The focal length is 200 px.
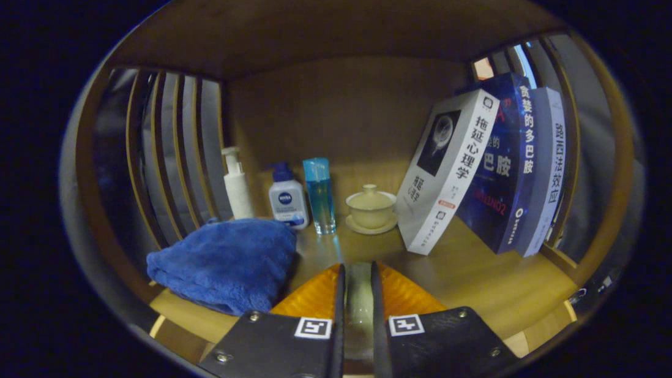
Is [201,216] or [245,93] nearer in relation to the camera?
[201,216]

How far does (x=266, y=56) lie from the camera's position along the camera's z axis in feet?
0.869

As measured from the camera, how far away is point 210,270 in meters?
0.153

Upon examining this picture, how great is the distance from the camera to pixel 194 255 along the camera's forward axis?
17.6 cm

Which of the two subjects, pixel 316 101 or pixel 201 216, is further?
pixel 316 101

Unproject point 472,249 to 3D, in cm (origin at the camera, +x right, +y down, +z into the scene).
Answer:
(19.0, 9.9, 22.3)

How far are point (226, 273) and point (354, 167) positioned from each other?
30.5cm

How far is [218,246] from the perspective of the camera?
0.201 metres

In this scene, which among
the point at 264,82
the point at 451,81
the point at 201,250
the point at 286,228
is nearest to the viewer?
the point at 201,250

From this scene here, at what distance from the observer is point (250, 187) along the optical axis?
1.384ft

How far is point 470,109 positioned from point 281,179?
308 millimetres

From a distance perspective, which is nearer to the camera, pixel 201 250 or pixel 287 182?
pixel 201 250

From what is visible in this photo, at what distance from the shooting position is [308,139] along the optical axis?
1.240 feet

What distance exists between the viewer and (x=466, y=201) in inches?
11.46

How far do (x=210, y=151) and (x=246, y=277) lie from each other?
12.10 inches

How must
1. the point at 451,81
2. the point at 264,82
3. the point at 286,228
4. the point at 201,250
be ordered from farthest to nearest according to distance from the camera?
the point at 264,82 → the point at 451,81 → the point at 286,228 → the point at 201,250

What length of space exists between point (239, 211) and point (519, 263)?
46.2 centimetres

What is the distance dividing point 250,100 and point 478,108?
410 millimetres

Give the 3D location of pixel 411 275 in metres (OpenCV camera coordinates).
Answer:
(0.087, 0.118, 0.205)

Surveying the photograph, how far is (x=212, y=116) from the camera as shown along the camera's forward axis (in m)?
0.330

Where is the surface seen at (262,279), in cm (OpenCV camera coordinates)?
(-7.3, 9.9, 16.5)

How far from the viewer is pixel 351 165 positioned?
385mm

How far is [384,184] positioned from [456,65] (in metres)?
0.343
